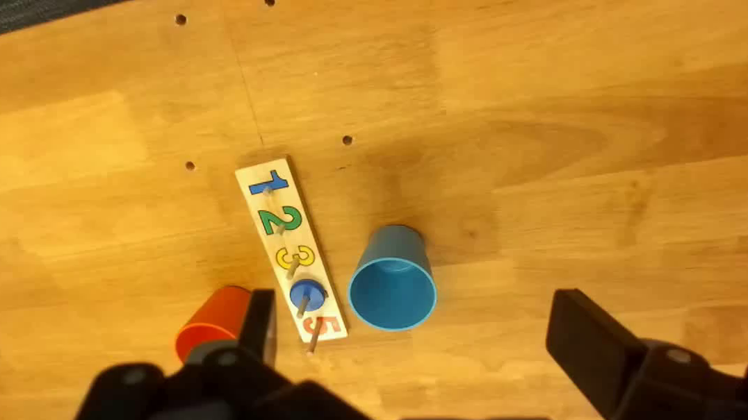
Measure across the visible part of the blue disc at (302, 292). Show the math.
Real size ≈ 3.8 cm
Edges: (290, 288), (324, 300)
Apparent size = sqrt((324 - 290)^2 + (300 - 288)^2) = 36 px
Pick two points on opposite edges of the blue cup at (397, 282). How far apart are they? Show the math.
Real size ≈ 9.5 cm
Edges: (376, 327), (420, 236)
Apparent size = sqrt((420 - 376)^2 + (327 - 236)^2) = 101 px
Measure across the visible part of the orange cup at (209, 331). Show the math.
Real size ≈ 10.0 cm
Edges: (182, 361), (247, 291)
Apparent size = sqrt((247 - 182)^2 + (361 - 291)^2) = 96 px
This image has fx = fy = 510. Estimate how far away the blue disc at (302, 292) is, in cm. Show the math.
Depth = focal length * real size / apparent size = 510 * 3.8 / 36 = 53.8 cm
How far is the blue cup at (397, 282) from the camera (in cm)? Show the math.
Depth = focal length * real size / apparent size = 510 * 9.5 / 101 = 48.0 cm
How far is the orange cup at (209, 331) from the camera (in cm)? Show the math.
Depth = focal length * real size / apparent size = 510 * 10.0 / 96 = 53.1 cm
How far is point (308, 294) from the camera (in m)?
0.539
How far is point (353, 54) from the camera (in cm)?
42.5
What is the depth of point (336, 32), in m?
0.419
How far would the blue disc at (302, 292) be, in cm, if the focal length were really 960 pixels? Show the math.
Depth = focal length * real size / apparent size = 960 * 3.8 / 36 = 101.3 cm
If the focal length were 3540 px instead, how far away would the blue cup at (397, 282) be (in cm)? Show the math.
Depth = focal length * real size / apparent size = 3540 * 9.5 / 101 = 333.0 cm
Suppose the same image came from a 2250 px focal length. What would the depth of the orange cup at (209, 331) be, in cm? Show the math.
Depth = focal length * real size / apparent size = 2250 * 10.0 / 96 = 234.4 cm
